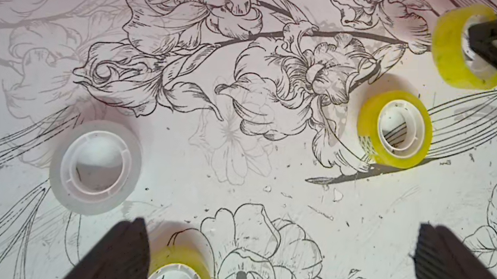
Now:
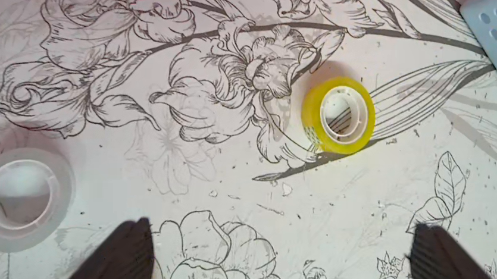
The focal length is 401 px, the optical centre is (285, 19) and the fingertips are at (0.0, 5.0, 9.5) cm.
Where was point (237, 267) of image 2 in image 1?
[284, 264]
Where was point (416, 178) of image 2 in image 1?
[469, 203]
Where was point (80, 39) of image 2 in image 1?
[157, 26]
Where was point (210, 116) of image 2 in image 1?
[269, 113]
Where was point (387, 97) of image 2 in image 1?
[445, 117]
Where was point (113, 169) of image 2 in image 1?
[177, 151]
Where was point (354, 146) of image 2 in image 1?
[408, 162]
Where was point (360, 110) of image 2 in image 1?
[417, 126]
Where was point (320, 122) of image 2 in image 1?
[376, 133]
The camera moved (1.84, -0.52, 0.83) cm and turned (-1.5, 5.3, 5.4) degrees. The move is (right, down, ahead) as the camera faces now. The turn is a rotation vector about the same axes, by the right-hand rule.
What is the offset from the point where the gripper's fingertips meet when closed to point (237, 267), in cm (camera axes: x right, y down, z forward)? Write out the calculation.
Match in image 1: (284, 264)
Lens distortion: small
Corrected for the turn = (284, 264) rotated by (1.5, -5.3, -5.4) degrees = (269, 251)
Shift in x = 269 - 237 = 32 px
Pixels from centre = 269 - 285 = -16 px
Depth = (focal length · move right - pixels from centre · move ahead) / shift = (401 · 1.84 - (-16) · 0.83) / 32 = (737.84 - (-13.28)) / 32 = 751.12 / 32 = 23.5 cm
Right of the camera ≈ -2.8 cm
Down from the camera ≈ 13.7 cm
From the fingertips = (right, down, depth) - fingertips = (-2.8, 13.7, 23.5) - (0.0, 5.0, 9.5) = (-2.8, 8.7, 14.0) cm
Between the fingers? no
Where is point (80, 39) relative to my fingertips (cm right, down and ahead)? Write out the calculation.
Match in image 1: (157, 26)
Lens distortion: small
Corrected for the turn = (157, 26) rotated by (1.5, -5.3, -5.4) degrees = (116, 30)
Shift in x = 116 - 80 = 36 px
Pixels from centre = 116 - 285 = -169 px
Depth = (focal length · move right - pixels from centre · move ahead) / shift = (401 · 1.84 - (-169) · 0.83) / 36 = (737.84 - (-140.27)) / 36 = 878.11 / 36 = 24.4 cm
Right of the camera = (x - centre x) · depth / focal length = (80 - 285) · 24.4 / 401 = -12.5 cm
Down from the camera = (y - centre y) · depth / focal length = (39 - 19) · 24.4 / 401 = 1.2 cm
From the fingertips = (right, down, depth) - fingertips = (-12.5, 1.2, 24.4) - (0.0, 5.0, 9.5) = (-12.5, -3.8, 14.9) cm
Between the fingers? no
